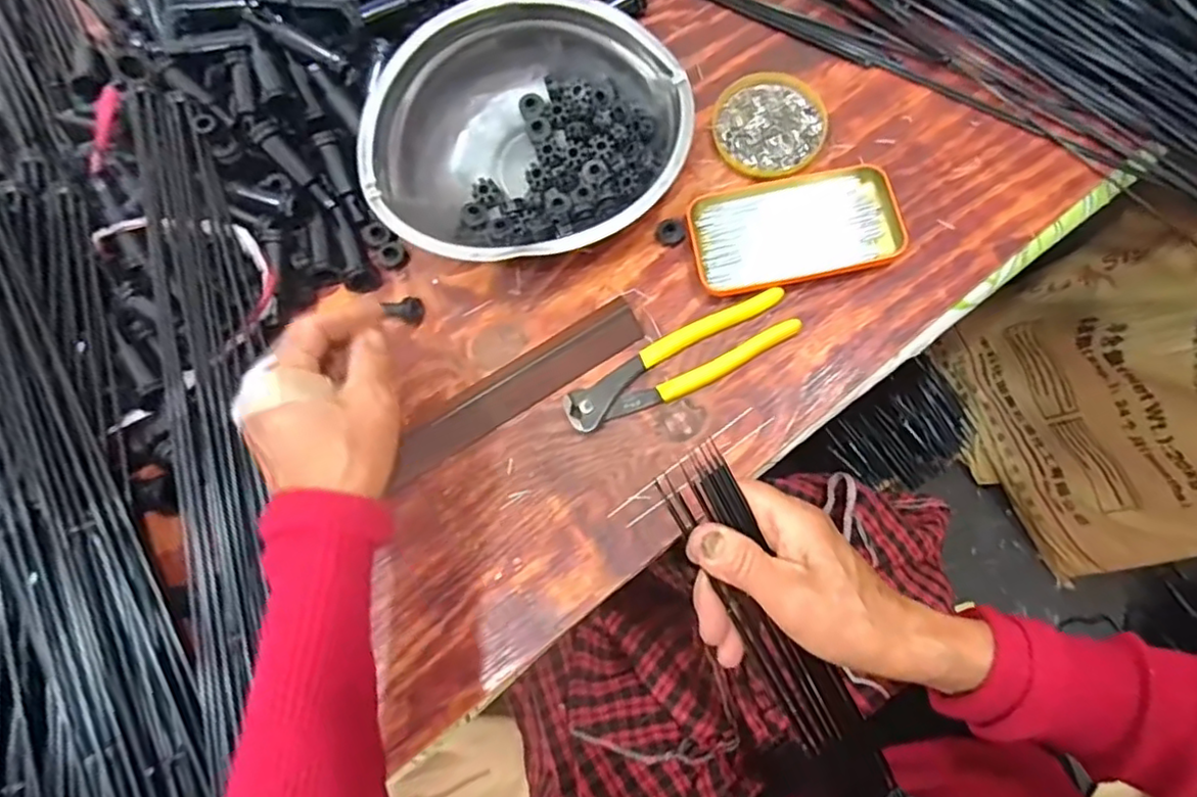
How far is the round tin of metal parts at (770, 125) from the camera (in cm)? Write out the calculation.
Edge pixels: (711, 125), (828, 125)
Real size across the line of sight ~ 8.8 cm
Apparent size = 828 - 711 = 117 px
Focal length ~ 650 px
Distance from the camera = focal length * real size / apparent size = 650 * 8.8 / 117 = 48.9 cm
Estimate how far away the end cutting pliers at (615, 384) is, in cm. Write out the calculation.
Edge pixels: (573, 427), (776, 287)
Real size across the line of sight ~ 16.5 cm
Apparent size = sqrt((776 - 573)**2 + (427 - 287)**2) = 247 px
Distance from the camera = focal length * real size / apparent size = 650 * 16.5 / 247 = 43.4 cm
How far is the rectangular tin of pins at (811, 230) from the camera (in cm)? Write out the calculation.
Edge pixels: (693, 250), (899, 208)
Real size across the line of sight ~ 14.7 cm
Apparent size = sqrt((899 - 693)**2 + (250 - 208)**2) = 210 px
Distance from the camera = focal length * real size / apparent size = 650 * 14.7 / 210 = 45.5 cm
